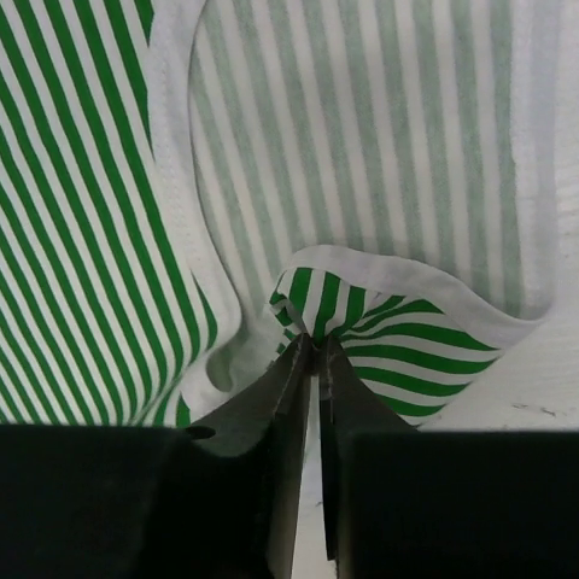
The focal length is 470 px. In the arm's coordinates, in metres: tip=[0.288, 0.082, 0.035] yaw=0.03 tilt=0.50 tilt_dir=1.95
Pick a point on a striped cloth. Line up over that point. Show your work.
Striped cloth: pixel (82, 316)
Spot straight below the gripper: (325, 329)
Error right in the picture ≈ -0.101 m
Error up in the picture ≈ -0.008 m (measured parallel to the ground, though from here the point appears above the landing spot)
Picture right, in the arm's axes = (cos(yaw), sin(yaw)) = (cos(0.03), sin(0.03)) = (1.000, 0.030)
Picture up, in the arm's axes = (-sin(yaw), cos(yaw)) = (-0.030, 1.000)
Move = error right × picture right + error up × picture up = -0.101 × (1.000, 0.030) + (-0.008) × (-0.030, 1.000) = (-0.101, -0.011) m
Goal = tip + move = (0.288, 0.082) + (-0.101, -0.011) = (0.187, 0.071) m
Length of the move = √((-0.101)² + (-0.011)²) = 0.102 m
Lined up before moving (within 0.02 m)? 0.102 ≥ 0.02, so no
